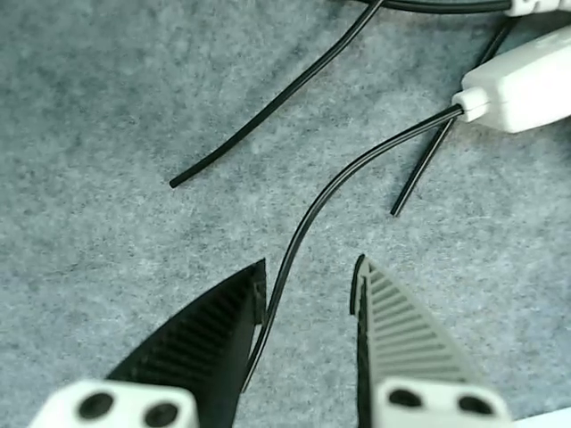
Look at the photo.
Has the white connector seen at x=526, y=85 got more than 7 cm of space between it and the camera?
Yes.
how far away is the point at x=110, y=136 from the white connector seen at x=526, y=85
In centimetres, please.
14.6 cm.
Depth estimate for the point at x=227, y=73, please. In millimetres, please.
149 mm.
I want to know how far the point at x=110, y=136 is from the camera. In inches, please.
6.3 in.
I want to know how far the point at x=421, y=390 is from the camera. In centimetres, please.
7.5 cm.
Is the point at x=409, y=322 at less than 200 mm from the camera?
Yes.
